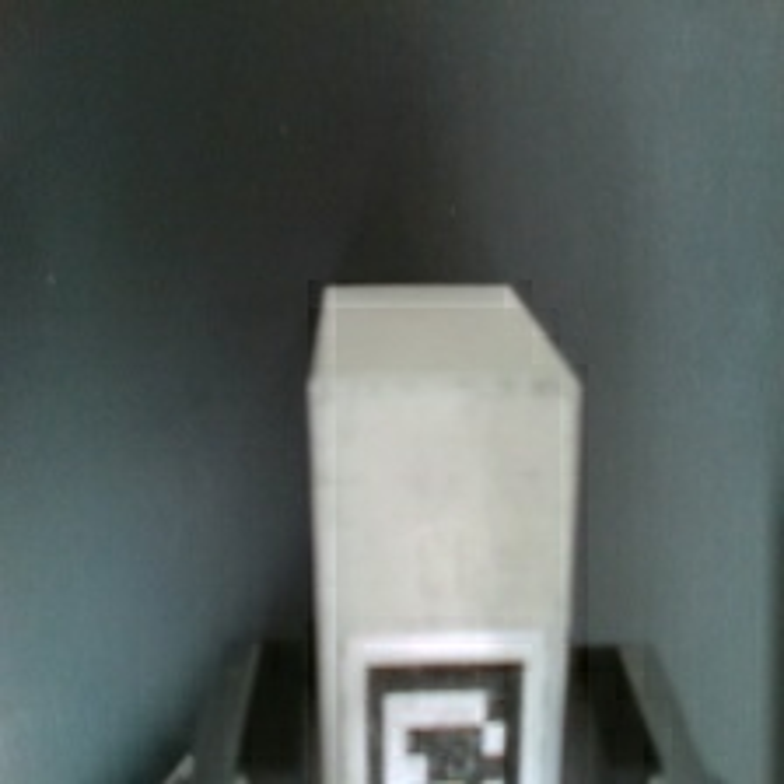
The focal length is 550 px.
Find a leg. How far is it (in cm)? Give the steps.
Position in the image: (439, 456)
Endpoints: (313, 535), (572, 535)
Apparent size = 572 - 313 = 259 px
Real size: about 3.1 cm
Distance = focal length * real size / apparent size = 550 * 3.1 / 259 = 6.6 cm
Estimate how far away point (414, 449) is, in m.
0.063
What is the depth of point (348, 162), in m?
0.086
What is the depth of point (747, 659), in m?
0.106
